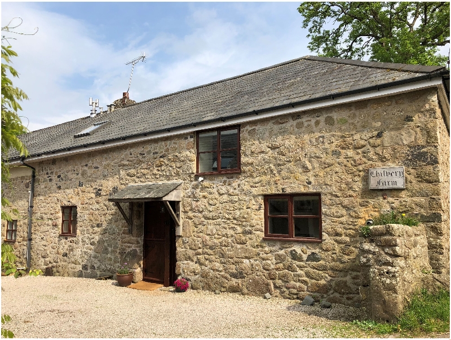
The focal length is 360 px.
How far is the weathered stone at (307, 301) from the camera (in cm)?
702.0
